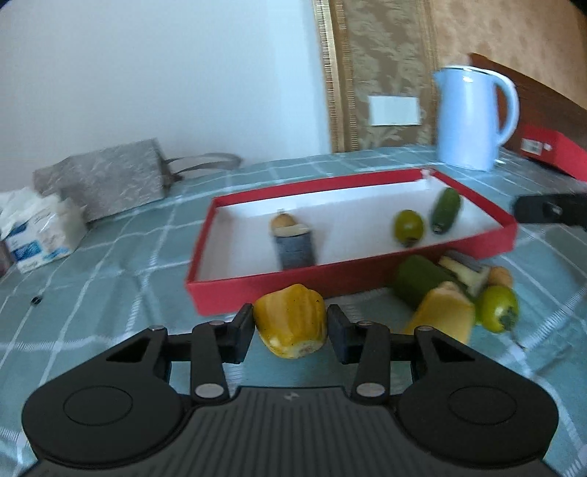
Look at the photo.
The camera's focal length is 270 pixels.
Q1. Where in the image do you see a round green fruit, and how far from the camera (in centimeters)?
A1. (408,228), 24.6 centimeters

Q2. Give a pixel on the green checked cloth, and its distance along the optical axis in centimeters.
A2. (110,286), 24.8 centimeters

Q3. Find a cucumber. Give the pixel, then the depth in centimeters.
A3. (446,210), 26.3 centimeters

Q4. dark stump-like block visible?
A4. Yes.

